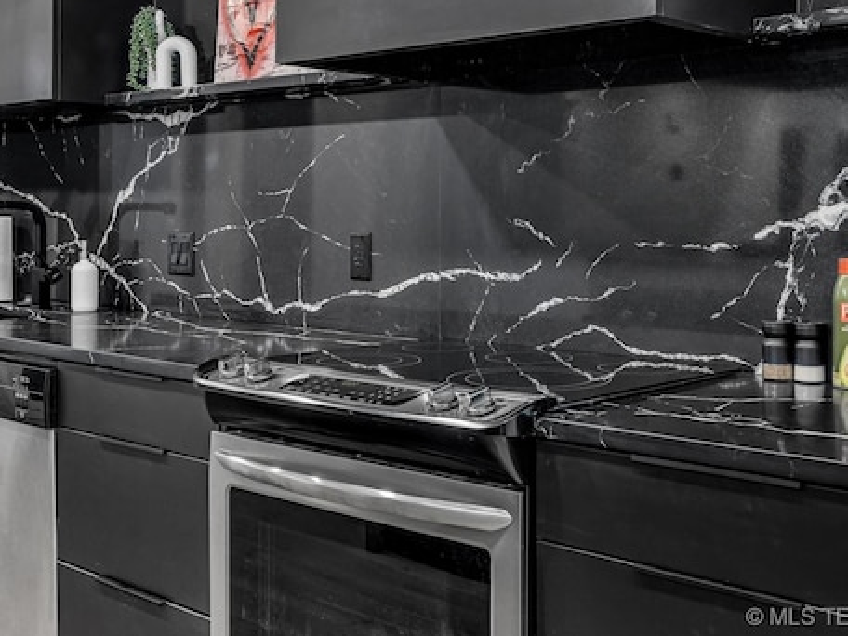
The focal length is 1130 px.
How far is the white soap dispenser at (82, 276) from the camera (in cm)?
343.8
